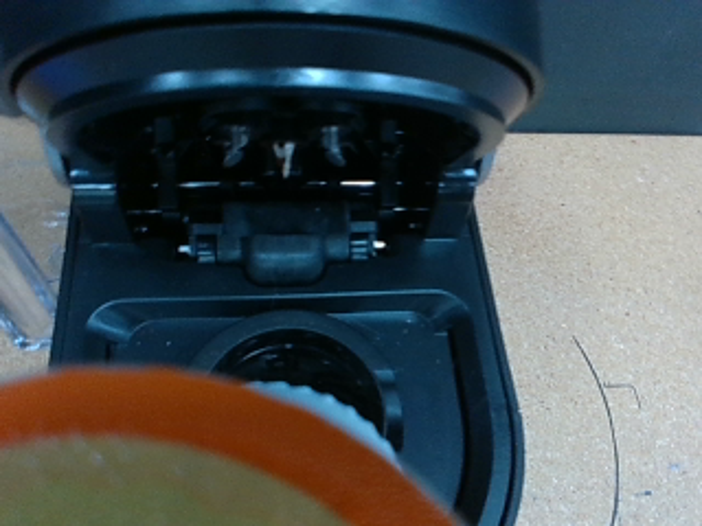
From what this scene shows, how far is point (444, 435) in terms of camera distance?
0.18 m

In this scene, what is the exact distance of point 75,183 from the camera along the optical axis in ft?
0.55

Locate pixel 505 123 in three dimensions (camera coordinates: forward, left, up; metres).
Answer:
(0.132, -0.028, 0.027)

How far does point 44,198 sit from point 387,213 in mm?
387

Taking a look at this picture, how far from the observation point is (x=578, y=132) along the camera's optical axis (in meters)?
0.59

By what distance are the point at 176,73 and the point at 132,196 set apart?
0.298 feet

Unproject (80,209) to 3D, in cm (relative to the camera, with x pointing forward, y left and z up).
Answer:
(17.3, 7.2, 1.4)

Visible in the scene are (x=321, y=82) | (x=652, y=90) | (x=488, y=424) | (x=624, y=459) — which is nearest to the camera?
(x=321, y=82)

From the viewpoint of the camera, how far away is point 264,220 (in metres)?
0.17

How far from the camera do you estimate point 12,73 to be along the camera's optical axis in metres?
0.11

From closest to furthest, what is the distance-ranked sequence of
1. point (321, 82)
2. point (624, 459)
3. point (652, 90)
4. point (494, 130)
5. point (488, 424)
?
point (321, 82) < point (494, 130) < point (488, 424) < point (624, 459) < point (652, 90)

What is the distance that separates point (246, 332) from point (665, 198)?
488mm

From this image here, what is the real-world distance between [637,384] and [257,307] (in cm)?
37.7

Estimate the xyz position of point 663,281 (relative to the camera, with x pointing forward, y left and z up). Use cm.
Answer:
(52.8, -23.5, -1.5)

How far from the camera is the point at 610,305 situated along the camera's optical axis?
0.51 meters

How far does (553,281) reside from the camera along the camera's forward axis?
20.30 inches

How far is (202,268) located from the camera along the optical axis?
0.613 ft

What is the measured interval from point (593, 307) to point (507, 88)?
0.42 m

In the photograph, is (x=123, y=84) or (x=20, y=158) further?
(x=20, y=158)

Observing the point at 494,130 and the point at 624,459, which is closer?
the point at 494,130

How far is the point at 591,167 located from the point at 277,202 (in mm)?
468

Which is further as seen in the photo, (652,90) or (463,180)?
(652,90)

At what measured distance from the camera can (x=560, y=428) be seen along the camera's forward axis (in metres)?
0.46
